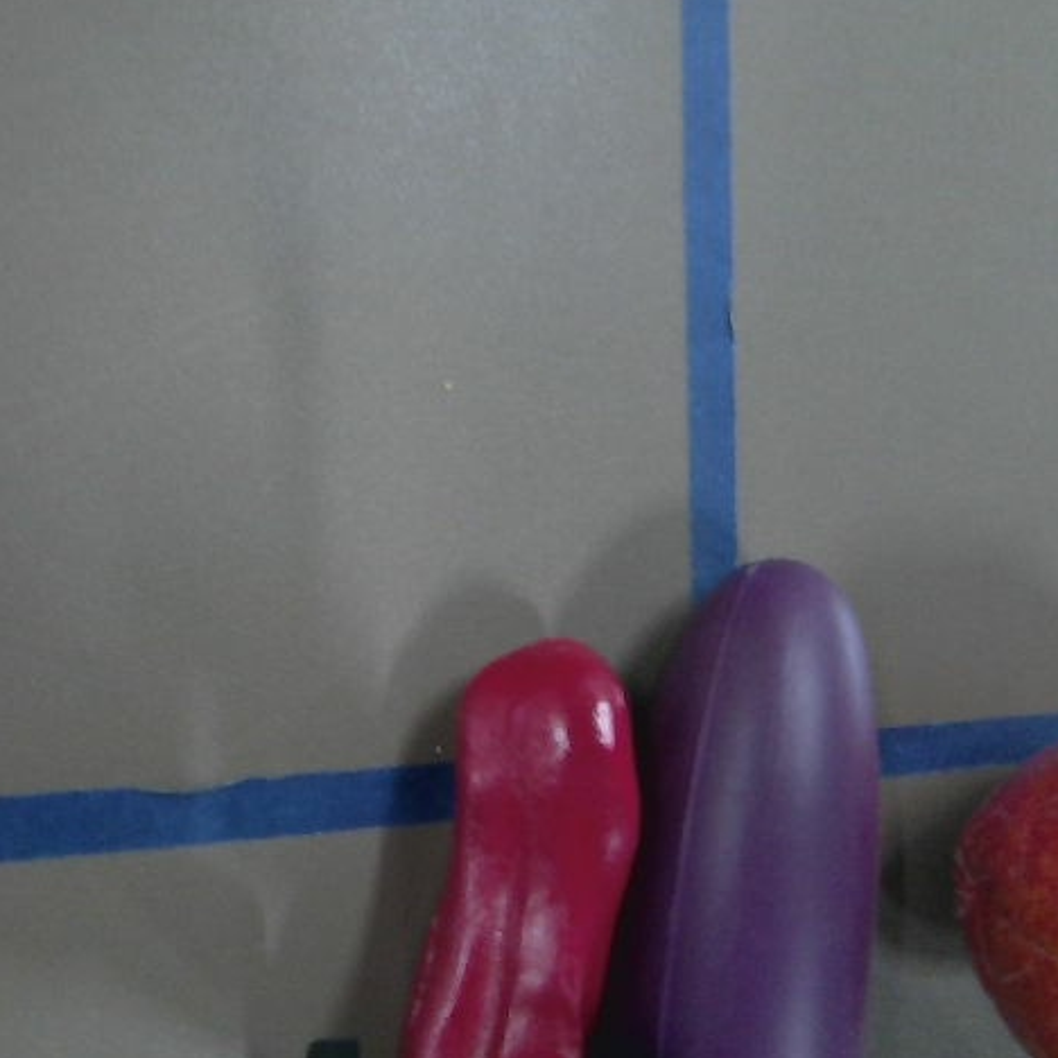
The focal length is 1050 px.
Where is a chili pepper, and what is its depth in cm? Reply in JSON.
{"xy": [545, 817], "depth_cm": 15.8}
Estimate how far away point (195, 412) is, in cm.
16.2
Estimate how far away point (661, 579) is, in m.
0.187
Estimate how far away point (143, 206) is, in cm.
15.9
